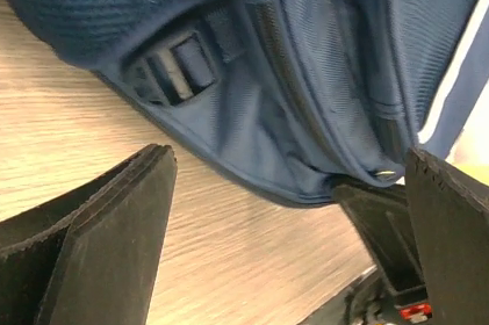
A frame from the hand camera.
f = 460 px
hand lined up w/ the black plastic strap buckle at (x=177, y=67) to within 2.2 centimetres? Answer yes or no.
No
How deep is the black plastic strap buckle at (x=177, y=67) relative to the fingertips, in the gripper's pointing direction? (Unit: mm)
About 39 millimetres
